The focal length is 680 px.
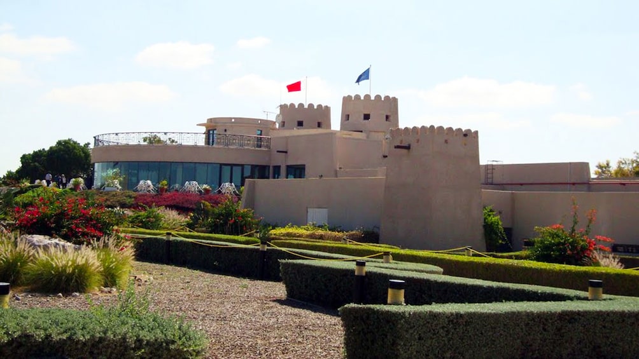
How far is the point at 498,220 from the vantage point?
993 inches

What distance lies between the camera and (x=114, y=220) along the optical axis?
16688mm

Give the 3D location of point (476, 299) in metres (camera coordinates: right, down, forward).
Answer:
(2.47, 1.90, 10.77)

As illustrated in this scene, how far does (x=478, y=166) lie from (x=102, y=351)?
2024 cm

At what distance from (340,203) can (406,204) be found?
4892 mm

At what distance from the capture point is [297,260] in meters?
14.1

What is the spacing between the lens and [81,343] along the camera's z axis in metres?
6.59

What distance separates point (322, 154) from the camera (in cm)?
3812

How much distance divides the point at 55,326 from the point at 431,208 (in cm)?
1873

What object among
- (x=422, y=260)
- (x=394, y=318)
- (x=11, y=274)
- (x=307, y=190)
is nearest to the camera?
(x=394, y=318)

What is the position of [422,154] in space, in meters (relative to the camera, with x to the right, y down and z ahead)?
(3.72, -0.90, 24.75)

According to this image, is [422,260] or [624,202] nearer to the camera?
[422,260]

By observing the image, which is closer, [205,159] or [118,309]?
[118,309]

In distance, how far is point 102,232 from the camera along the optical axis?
53.2ft

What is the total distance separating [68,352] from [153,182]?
38050 mm

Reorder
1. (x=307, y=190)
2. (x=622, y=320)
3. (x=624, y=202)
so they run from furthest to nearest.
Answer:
(x=307, y=190) → (x=624, y=202) → (x=622, y=320)

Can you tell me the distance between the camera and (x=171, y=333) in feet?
23.2

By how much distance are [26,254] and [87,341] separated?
25.9ft

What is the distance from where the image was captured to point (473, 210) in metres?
24.7

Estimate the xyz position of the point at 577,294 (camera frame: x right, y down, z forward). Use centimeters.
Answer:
(369, 165, 977)

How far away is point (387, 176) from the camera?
25.7 metres

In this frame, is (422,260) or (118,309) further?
(422,260)

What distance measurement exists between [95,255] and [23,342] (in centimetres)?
734
